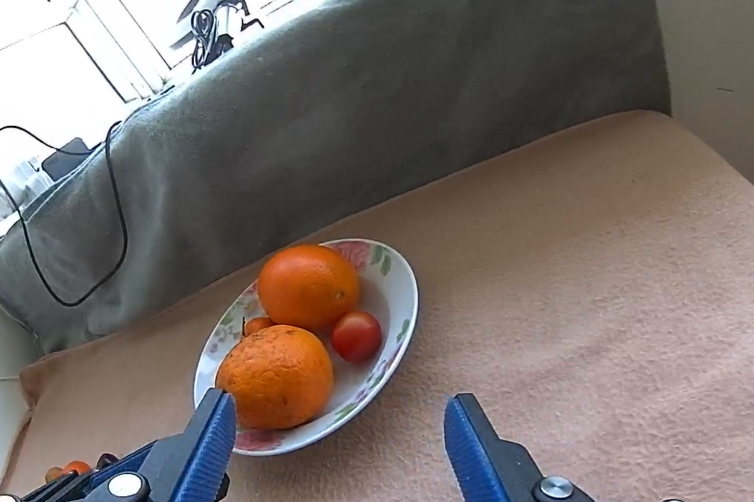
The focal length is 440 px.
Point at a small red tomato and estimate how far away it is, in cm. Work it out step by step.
Location: (355, 337)
Edge pixels: (339, 354), (375, 318)
Span in the image = √((375 − 339)² + (354 − 318)²) = 51 px
Physical span ≈ 3.3 cm
Distance from the camera = focal length × physical span ÷ span in the image = 440 × 3.3 ÷ 51 = 28.5 cm
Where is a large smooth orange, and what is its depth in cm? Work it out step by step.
Location: (307, 286)
Edge pixels: (259, 275), (359, 297)
Span in the image = √((359 − 259)² + (297 − 275)²) = 102 px
Physical span ≈ 7.3 cm
Distance from the camera = focal length × physical span ÷ span in the image = 440 × 7.3 ÷ 102 = 31.5 cm
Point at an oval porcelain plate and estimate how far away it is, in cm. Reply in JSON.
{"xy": [387, 277], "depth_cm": 30.3}
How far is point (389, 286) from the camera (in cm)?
29.8
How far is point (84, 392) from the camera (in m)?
0.47
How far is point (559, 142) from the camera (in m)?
0.32
